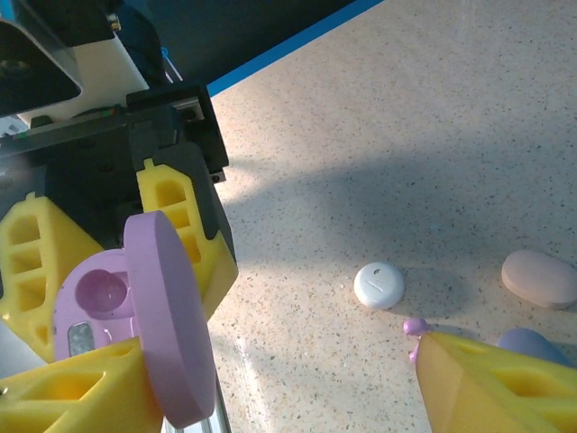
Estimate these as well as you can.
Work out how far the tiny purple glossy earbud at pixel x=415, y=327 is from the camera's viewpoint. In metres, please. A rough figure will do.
0.32 metres from the camera.
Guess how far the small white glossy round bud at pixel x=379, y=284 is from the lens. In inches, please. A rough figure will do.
Somewhere near 14 inches.
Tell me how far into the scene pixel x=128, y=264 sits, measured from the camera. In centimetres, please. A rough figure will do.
8 centimetres.
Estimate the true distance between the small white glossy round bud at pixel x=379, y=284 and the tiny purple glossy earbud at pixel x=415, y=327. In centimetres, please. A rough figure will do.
5 centimetres or so.
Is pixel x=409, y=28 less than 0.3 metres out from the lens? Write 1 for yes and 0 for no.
0
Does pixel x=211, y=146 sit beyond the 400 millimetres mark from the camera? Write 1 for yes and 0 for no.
0
